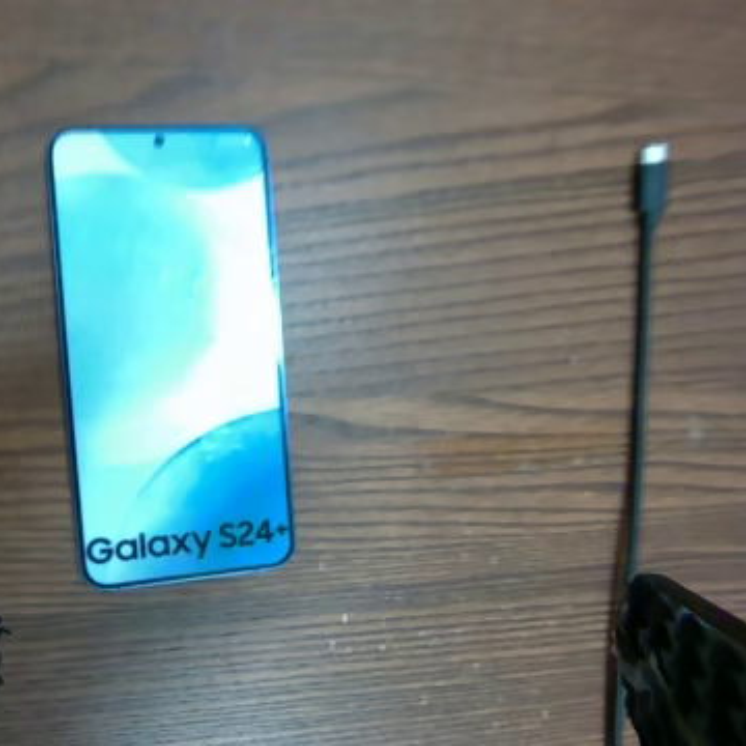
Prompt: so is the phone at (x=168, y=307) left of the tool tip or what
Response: yes

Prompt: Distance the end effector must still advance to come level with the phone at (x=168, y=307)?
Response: 6 in

